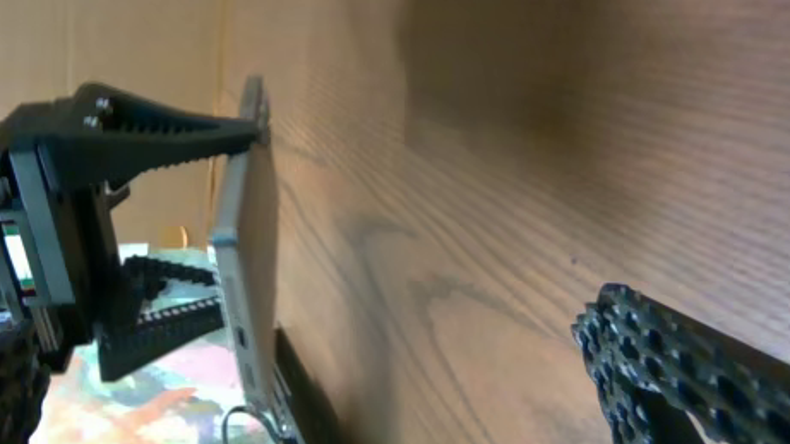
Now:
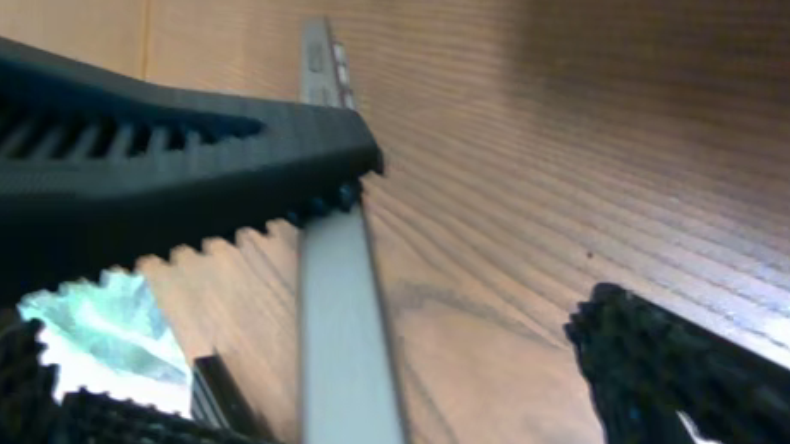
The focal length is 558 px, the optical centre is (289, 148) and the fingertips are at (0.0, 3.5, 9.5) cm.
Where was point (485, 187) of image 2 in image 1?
[499, 199]
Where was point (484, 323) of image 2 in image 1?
[495, 312]
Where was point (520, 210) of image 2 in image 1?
[523, 220]
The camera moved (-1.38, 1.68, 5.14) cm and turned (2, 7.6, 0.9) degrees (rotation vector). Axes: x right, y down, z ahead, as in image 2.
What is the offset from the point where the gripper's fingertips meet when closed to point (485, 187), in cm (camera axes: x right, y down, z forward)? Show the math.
Same point in image 1: (499, 199)
Lens distortion: small
Corrected for the turn = (499, 199) rotated by (-2, -7.6, -0.9) degrees = (420, 214)
Parallax in x = 420 - 485 = -65 px
Pixels from centre = 420 - 289 = 131 px
Depth = (focal length * move right - pixels from centre * move ahead) / parallax = (558 * (-1.38) - 131 * 5.14) / (-65) = (-770.04 - 673.34) / (-65) = -1443.38 / (-65) = 22.2 cm
Right of the camera = (x - centre x) * depth / focal length = (485 - 289) * 22.2 / 558 = 7.8 cm
Down from the camera = (y - centre y) * depth / focal length = (187 - 148) * 22.2 / 558 = 1.6 cm
From the fingertips = (right, down, depth) - fingertips = (7.8, 1.6, 22.2) - (0.0, 3.5, 9.5) = (7.8, -1.9, 12.7) cm
Would the fingertips close on that exact spot? no
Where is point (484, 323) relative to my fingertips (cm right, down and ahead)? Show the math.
Same point in image 1: (495, 312)
Lens distortion: small
Corrected for the turn = (495, 312) rotated by (-2, -7.6, -0.9) degrees = (419, 324)
Parallax in x = 419 - 484 = -65 px
Pixels from centre = 419 - 289 = 130 px
Depth = (focal length * move right - pixels from centre * move ahead) / parallax = (558 * (-1.38) - 130 * 5.14) / (-65) = (-770.04 - 668.2) / (-65) = -1438.24 / (-65) = 22.1 cm
Right of the camera = (x - centre x) * depth / focal length = (484 - 289) * 22.1 / 558 = 7.7 cm
Down from the camera = (y - centre y) * depth / focal length = (323 - 148) * 22.1 / 558 = 6.9 cm
From the fingertips = (right, down, depth) - fingertips = (7.7, 6.9, 22.1) - (0.0, 3.5, 9.5) = (7.7, 3.4, 12.6) cm
Would the fingertips close on that exact spot? no
